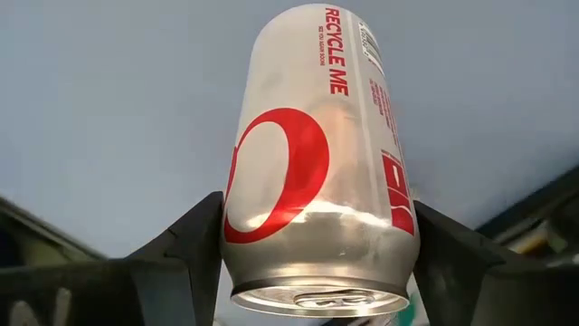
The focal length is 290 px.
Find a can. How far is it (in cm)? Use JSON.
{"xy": [320, 239], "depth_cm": 7.5}
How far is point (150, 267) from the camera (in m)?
0.061
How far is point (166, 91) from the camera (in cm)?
21.8
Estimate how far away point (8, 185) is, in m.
0.285
